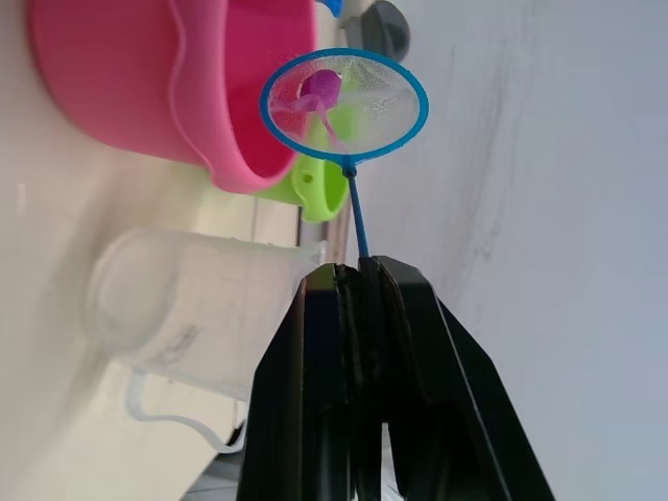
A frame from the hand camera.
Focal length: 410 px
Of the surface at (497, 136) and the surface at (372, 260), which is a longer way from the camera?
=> surface at (497, 136)
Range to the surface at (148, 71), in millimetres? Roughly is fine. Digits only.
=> 155
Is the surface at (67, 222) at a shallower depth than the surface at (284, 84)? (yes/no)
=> no
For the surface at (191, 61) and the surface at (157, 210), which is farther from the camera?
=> surface at (157, 210)
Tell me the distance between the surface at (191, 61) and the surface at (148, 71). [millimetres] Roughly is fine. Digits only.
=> 20
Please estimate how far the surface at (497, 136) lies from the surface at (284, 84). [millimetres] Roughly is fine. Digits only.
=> 569
